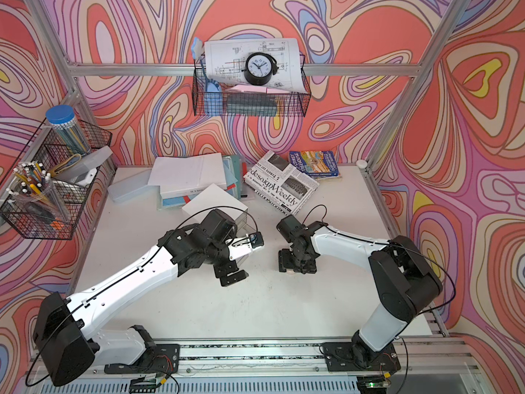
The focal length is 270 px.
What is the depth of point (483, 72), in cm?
70.4
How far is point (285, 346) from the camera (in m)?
0.785
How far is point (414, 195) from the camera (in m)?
0.974
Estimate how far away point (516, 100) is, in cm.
62.2
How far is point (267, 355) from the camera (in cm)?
76.4
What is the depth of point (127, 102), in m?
1.028
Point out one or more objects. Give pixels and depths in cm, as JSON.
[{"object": "blue lid pencil jar", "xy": [61, 117], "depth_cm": 70.4}, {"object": "translucent plastic box", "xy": [129, 184], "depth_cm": 114.9}, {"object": "white drawing sheet", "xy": [225, 59], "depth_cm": 85.3}, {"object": "clear cup with pens", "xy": [32, 185], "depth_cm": 57.1}, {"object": "folded newspaper", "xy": [274, 178], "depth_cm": 108.6}, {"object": "black wire side basket", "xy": [43, 194], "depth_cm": 62.2}]
